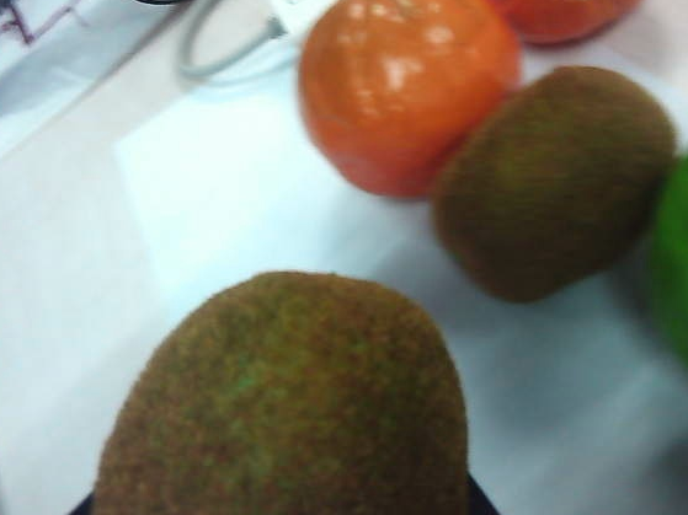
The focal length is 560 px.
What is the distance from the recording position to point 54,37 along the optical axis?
0.37m

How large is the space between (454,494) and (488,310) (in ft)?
0.39

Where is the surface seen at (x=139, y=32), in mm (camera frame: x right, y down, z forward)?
(-134, -148, 367)

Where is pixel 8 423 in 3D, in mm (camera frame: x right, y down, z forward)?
(-147, 73, 248)

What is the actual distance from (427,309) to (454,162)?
5.7 centimetres

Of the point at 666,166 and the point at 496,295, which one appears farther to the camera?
the point at 496,295

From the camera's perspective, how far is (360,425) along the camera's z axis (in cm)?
7.0

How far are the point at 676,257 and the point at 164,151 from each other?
25.5cm

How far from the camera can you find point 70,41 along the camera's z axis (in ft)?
1.20

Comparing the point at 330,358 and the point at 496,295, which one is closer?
the point at 330,358

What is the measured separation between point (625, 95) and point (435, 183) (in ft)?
0.19

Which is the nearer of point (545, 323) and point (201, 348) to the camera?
point (201, 348)

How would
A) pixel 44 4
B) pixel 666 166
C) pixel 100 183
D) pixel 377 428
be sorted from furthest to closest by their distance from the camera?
pixel 44 4
pixel 100 183
pixel 666 166
pixel 377 428

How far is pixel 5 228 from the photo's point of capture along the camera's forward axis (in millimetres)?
325

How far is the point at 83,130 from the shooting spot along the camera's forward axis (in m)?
0.35

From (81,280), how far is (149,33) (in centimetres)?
18.4

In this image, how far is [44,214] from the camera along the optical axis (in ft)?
1.04

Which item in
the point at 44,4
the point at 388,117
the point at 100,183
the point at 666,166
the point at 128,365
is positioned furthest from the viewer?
the point at 44,4

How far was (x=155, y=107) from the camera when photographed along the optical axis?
1.080ft

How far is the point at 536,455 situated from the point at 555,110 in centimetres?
9.7

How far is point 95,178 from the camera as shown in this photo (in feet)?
1.04

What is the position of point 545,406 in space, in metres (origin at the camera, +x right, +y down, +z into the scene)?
(0.060, 0.044, 0.167)

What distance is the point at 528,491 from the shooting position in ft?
0.52
